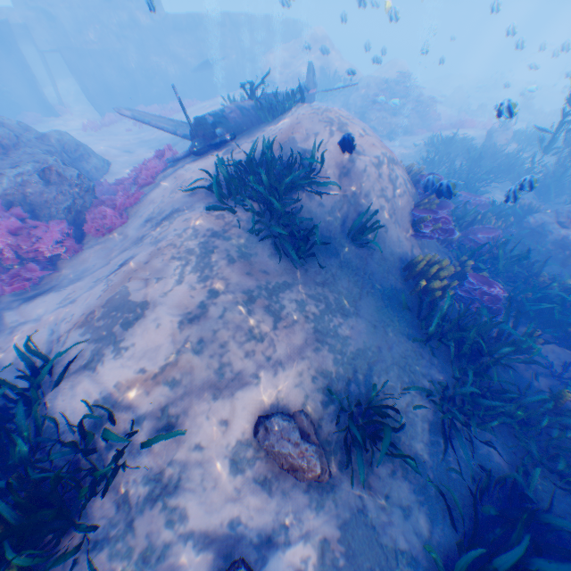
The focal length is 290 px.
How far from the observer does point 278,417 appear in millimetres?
4336

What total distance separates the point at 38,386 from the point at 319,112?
29.7 feet

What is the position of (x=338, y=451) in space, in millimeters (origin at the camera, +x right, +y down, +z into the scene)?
(864, 2709, 4648)

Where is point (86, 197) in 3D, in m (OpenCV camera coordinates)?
(-6.06, -2.67, 8.68)

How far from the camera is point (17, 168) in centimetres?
809

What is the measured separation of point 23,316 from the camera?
256 inches

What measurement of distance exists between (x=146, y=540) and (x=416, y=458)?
4164mm

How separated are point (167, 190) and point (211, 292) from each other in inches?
181

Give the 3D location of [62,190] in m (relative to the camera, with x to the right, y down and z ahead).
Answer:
(-6.48, -2.76, 8.28)

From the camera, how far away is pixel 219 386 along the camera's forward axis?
14.7 feet

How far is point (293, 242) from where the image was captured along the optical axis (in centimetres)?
671

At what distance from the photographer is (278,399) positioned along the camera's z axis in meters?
4.68

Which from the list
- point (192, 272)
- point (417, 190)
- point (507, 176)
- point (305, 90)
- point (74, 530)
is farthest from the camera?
point (507, 176)

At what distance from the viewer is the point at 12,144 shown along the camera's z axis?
9.91 metres

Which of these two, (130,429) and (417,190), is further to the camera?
(417,190)

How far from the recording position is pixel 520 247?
33.5 ft

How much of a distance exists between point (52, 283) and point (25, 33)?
2457cm

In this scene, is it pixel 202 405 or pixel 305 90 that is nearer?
pixel 202 405

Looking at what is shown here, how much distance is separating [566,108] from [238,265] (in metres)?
37.2

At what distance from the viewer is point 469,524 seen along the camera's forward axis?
14.0ft

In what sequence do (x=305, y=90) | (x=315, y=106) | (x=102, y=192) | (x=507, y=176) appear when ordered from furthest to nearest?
(x=507, y=176) → (x=305, y=90) → (x=102, y=192) → (x=315, y=106)

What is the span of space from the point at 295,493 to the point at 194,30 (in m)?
33.2

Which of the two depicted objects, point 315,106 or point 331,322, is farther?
point 315,106
